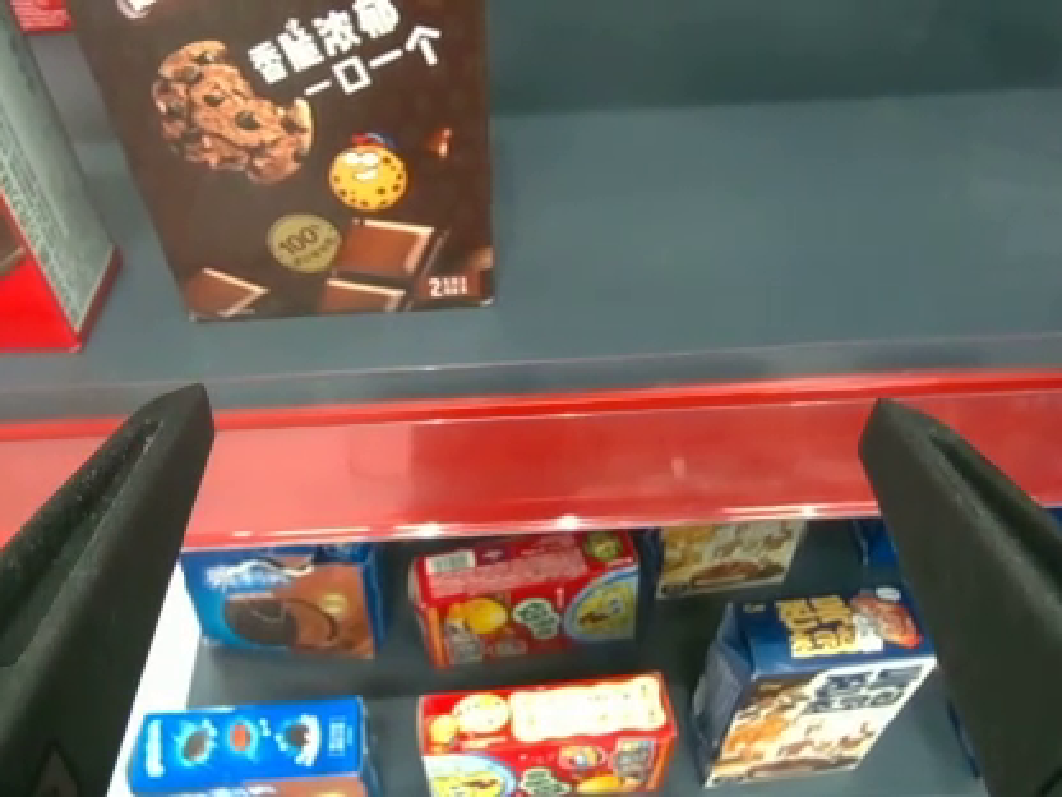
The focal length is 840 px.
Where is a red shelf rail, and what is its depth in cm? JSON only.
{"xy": [399, 471], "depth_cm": 21.5}
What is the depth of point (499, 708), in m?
0.464
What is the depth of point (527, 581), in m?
0.511
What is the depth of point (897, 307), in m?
0.231
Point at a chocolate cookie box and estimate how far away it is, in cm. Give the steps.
Location: (297, 106)
Edges: (129, 161), (489, 152)
Span in the image = sqrt((489 - 129)^2 + (161 - 152)^2) = 360 px
Physical span ≈ 8.3 cm
Depth = focal length * physical span / span in the image = 840 * 8.3 / 360 = 19.4 cm
